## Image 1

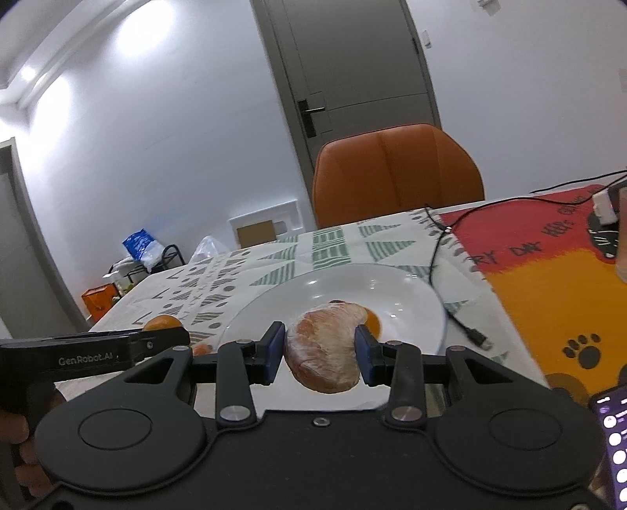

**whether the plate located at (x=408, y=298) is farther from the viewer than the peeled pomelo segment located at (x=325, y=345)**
yep

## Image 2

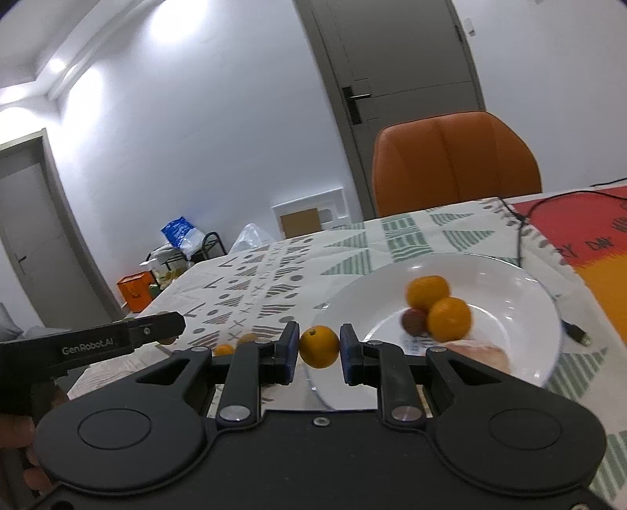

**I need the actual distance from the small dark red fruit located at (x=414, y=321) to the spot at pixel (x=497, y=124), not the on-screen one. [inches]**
roughly 28.0 inches

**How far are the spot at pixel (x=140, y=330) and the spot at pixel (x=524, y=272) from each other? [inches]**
roughly 11.9 inches

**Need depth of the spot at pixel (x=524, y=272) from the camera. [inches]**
roughly 8.5 inches

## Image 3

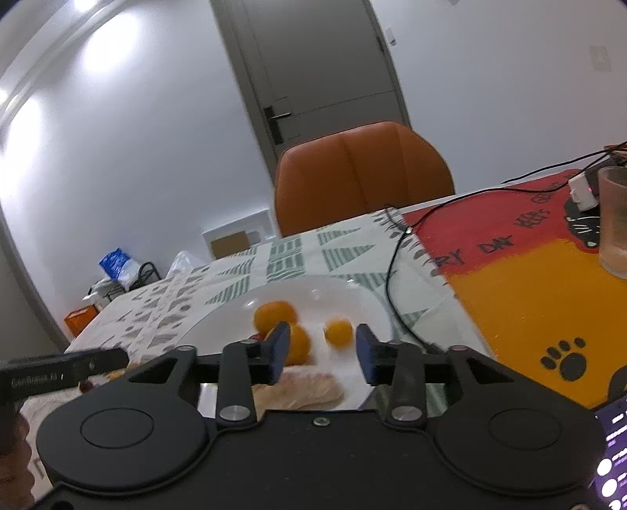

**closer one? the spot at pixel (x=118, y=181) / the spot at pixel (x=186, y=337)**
the spot at pixel (x=186, y=337)

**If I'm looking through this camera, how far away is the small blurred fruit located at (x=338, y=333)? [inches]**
roughly 9.2 inches

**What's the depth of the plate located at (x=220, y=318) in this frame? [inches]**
roughly 11.5 inches

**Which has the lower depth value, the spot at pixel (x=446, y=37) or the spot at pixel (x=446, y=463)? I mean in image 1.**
the spot at pixel (x=446, y=463)

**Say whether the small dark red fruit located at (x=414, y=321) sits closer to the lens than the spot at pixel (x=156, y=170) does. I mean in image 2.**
yep

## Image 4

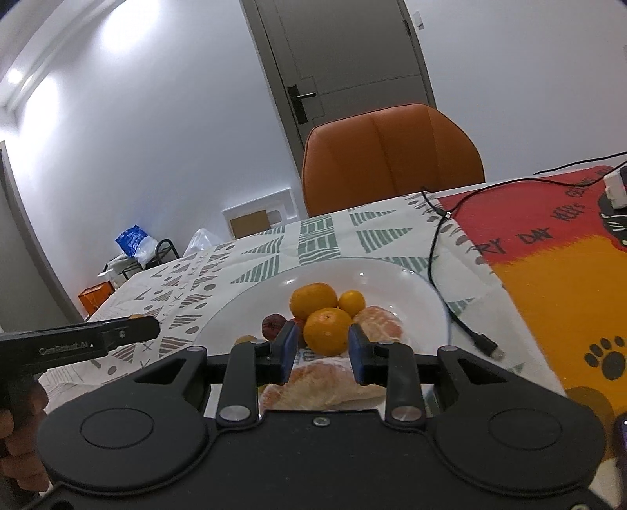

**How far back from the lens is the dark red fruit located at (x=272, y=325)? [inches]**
roughly 9.8 inches

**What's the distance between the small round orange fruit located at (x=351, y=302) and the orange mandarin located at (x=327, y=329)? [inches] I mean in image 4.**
roughly 1.6 inches

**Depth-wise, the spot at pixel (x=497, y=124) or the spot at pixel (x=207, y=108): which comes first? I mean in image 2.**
the spot at pixel (x=497, y=124)

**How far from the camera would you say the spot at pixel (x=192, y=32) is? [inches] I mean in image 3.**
roughly 48.9 inches

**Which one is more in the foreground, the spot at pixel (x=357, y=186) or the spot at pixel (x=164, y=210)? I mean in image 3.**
the spot at pixel (x=357, y=186)

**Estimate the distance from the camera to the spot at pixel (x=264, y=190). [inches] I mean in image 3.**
roughly 66.4 inches

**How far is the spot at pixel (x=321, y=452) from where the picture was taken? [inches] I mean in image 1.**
roughly 1.8 inches

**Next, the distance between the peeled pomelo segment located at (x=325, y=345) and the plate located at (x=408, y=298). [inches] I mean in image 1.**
roughly 6.4 inches

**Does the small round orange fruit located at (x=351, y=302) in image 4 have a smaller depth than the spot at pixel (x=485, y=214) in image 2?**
yep

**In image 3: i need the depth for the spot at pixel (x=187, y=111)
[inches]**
roughly 57.3 inches

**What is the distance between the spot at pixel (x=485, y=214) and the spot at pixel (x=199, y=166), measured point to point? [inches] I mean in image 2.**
roughly 72.0 inches

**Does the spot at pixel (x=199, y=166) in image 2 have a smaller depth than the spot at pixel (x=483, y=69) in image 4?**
nope

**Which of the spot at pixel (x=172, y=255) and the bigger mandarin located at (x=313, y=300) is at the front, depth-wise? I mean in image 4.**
the bigger mandarin located at (x=313, y=300)

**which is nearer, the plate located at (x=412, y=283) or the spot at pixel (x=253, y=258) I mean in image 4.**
the plate located at (x=412, y=283)

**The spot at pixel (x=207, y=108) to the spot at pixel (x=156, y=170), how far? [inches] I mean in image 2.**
roughly 24.4 inches

